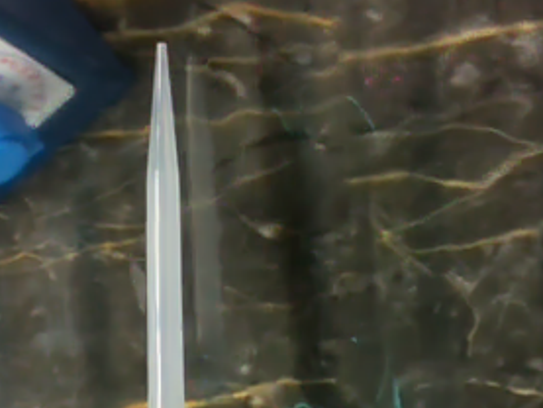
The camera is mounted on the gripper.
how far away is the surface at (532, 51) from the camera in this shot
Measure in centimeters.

30.1 cm.

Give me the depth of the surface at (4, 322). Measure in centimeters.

31.9 cm.

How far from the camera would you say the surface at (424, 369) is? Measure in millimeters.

316 mm.

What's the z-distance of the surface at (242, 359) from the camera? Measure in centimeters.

31.8 cm.

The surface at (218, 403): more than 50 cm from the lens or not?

Nope.

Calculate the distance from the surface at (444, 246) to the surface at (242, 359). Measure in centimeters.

8.1 cm.

